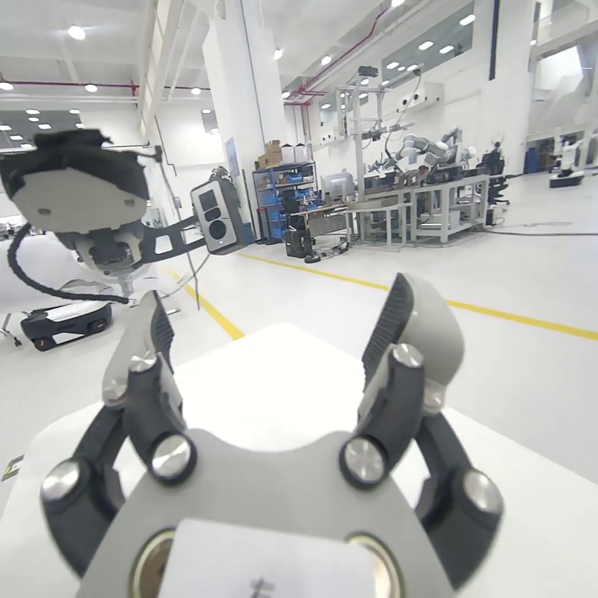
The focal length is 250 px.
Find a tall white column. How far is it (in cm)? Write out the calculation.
Position in the image: (239, 46)
Edges: (215, 113), (282, 103)
Span in pixels = √((282 − 215)² + (113 − 103)²) = 68 px
Real span ≈ 140.2 cm
Distance from the camera = focal length × real span / span in pixels = 250 × 140.2 / 68 = 515.4 cm
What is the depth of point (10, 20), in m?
4.043
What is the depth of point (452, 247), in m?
3.264
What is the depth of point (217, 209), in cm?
24.0
